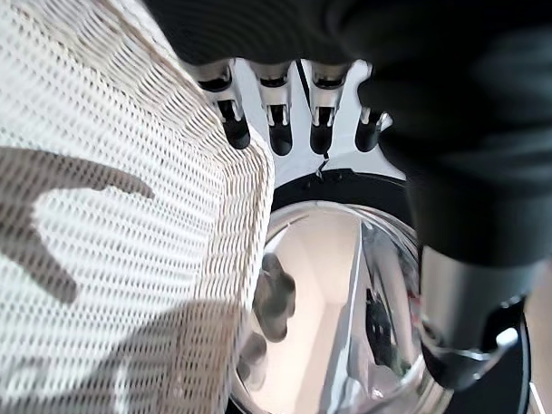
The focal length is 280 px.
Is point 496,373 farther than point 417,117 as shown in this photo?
Yes

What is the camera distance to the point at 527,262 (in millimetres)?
61

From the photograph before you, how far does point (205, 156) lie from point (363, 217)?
8.19 inches

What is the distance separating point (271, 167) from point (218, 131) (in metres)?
0.076

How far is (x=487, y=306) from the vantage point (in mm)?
70

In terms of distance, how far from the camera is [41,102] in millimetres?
225

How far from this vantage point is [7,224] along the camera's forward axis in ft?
0.655

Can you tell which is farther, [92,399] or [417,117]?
[92,399]

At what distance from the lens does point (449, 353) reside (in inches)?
3.34

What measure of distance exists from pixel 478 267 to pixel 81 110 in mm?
290

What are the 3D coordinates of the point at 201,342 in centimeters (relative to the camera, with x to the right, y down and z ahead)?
(-7.4, 13.6, 27.9)

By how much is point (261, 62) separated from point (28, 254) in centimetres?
22.0

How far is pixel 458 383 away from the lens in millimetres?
91

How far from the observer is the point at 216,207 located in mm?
347

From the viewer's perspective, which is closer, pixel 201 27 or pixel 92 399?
pixel 201 27

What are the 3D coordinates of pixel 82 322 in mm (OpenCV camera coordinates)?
(-151, 91, 223)

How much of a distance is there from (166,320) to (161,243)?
0.247ft

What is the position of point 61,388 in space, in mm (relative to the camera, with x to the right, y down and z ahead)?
(-158, 133, 206)

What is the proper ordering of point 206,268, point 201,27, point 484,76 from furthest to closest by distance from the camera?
1. point 206,268
2. point 201,27
3. point 484,76

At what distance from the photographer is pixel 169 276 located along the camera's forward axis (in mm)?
286

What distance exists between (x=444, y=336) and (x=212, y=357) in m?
0.244

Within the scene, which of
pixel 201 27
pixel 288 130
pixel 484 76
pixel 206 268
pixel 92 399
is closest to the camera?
pixel 484 76

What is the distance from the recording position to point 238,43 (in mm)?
82
